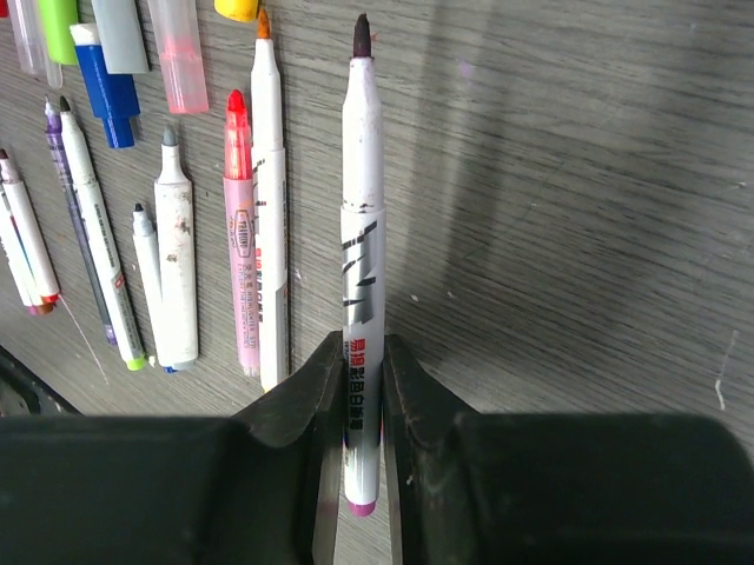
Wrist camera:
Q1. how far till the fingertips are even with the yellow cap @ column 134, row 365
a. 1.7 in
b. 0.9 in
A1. a.

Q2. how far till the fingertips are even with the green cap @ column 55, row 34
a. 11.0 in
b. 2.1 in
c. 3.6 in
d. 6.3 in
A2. c.

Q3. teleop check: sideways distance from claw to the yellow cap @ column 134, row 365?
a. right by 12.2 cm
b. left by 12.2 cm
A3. b.

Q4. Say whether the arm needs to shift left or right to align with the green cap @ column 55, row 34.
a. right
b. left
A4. b.

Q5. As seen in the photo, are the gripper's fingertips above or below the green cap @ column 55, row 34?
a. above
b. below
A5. b.

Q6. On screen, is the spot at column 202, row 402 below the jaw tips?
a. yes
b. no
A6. a.

